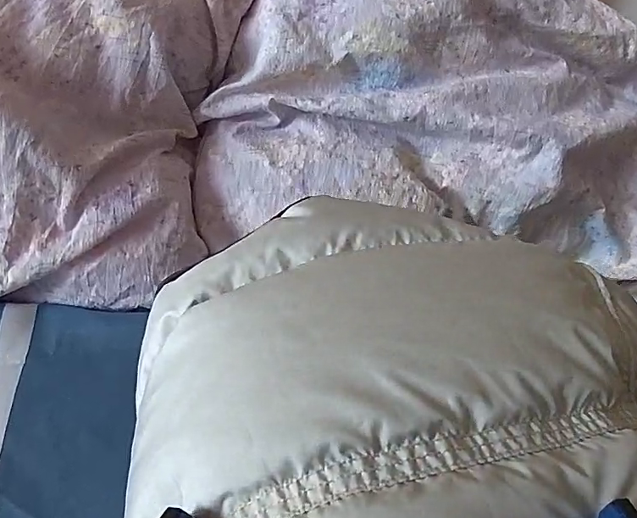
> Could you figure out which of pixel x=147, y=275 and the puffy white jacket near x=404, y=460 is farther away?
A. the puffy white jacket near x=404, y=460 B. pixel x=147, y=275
B.
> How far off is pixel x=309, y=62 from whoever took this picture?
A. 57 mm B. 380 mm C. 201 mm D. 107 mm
B.
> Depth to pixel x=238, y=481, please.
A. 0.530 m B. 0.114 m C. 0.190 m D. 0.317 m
B.
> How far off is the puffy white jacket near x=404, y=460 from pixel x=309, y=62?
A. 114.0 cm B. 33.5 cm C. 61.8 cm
B.
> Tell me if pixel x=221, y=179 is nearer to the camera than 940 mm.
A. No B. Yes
B.
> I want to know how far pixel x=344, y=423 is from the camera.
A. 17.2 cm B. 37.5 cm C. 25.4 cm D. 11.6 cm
D.
